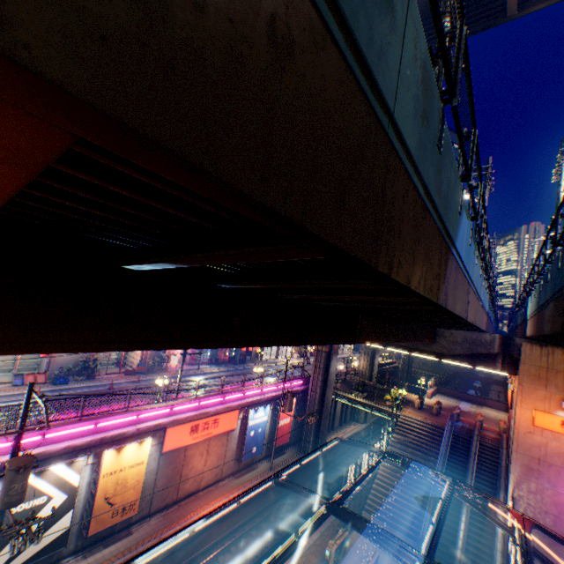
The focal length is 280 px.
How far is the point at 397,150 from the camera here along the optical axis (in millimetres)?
2613

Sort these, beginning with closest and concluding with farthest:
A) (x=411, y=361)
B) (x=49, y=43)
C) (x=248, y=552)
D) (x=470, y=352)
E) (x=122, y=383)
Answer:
(x=49, y=43), (x=248, y=552), (x=470, y=352), (x=122, y=383), (x=411, y=361)

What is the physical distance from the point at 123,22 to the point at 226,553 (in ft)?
82.4

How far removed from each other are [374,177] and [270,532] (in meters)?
26.0

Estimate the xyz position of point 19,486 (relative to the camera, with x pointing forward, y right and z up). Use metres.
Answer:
(11.02, -10.24, -8.00)

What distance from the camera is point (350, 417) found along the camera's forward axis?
1660 inches

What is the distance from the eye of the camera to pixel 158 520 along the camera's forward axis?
18.2m

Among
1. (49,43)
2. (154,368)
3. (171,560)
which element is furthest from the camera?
(154,368)

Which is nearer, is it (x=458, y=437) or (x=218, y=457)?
(x=218, y=457)

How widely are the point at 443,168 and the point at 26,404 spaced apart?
54.9ft

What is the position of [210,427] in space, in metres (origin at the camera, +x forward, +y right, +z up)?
(21.45, -5.46, -11.10)

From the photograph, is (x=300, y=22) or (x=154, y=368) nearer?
(x=300, y=22)

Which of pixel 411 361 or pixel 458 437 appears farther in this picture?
pixel 411 361

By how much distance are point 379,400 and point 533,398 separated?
14.4 meters

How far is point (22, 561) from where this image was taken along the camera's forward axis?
504 inches

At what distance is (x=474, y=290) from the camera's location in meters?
10.6

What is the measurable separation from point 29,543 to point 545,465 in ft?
90.1

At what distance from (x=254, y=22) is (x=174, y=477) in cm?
2457

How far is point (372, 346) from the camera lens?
41375 millimetres

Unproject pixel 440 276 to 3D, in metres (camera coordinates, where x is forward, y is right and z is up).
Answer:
(4.88, 2.73, 0.10)

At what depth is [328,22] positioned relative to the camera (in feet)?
5.13

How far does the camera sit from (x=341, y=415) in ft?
127

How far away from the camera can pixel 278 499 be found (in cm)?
2406
